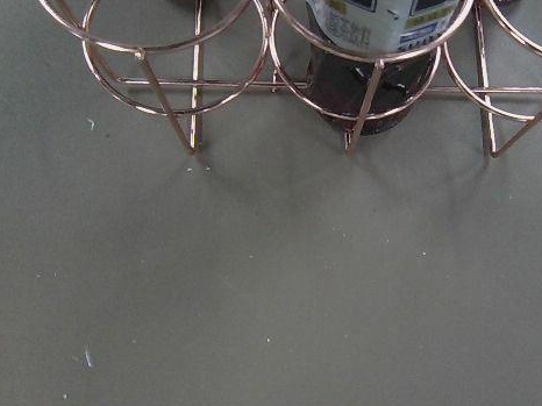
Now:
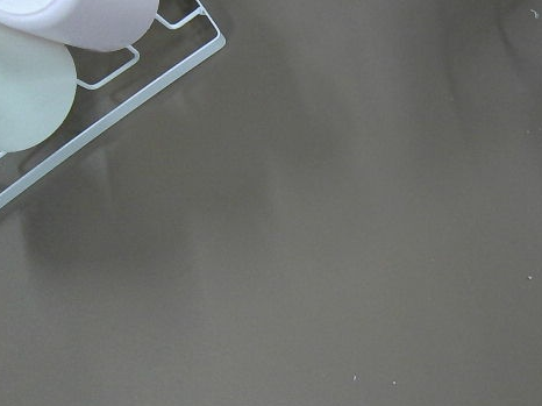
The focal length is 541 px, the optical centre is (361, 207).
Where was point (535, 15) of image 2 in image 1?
[92, 127]
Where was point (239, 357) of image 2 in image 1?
out of view
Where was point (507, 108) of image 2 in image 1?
[19, 241]
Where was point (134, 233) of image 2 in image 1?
out of view
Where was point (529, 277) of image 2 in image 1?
out of view
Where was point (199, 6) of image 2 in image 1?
out of view
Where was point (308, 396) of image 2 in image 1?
out of view
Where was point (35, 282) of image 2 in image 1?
out of view
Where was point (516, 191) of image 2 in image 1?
out of view
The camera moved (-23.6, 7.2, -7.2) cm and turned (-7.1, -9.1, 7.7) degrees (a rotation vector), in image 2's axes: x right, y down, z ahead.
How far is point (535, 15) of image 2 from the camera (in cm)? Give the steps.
In image 1: (92, 127)
Lens distortion: small
Without the rotation = (92, 127) rotated by (7.1, 9.1, -7.7) degrees = (175, 94)
Parallax in x = 175 - 535 = -360 px
Pixels from centre = 175 - 361 = -186 px
Depth = (focal length * move right - pixels from centre * move ahead) / parallax = (541 * (-23.6) - (-186) * (-7.2)) / (-360) = (-12767.6 - 1339.2) / (-360) = -14106.8 / (-360) = 39.2 cm
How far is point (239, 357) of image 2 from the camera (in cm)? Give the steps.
In image 1: out of view, so can't triangulate
Depth by eye: about 37.5 cm
